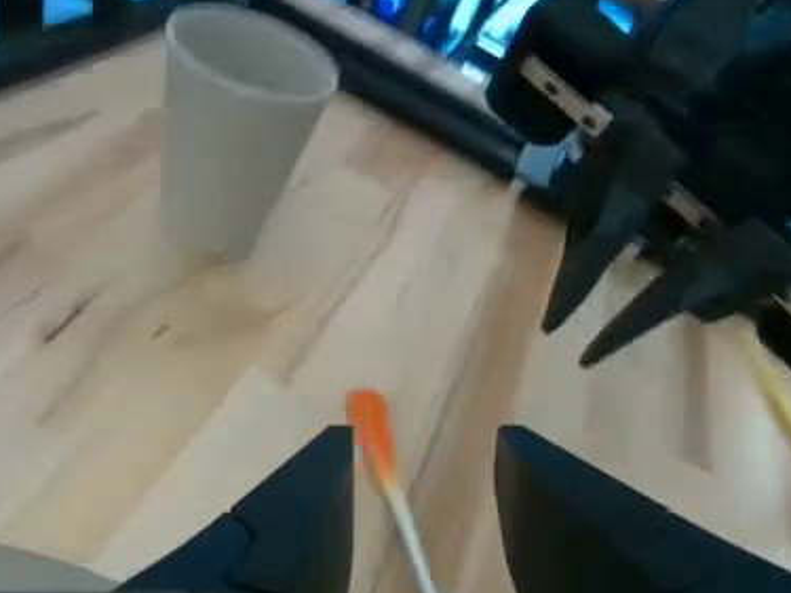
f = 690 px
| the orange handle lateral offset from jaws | 1cm to the left |
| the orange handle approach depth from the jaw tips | 21cm |
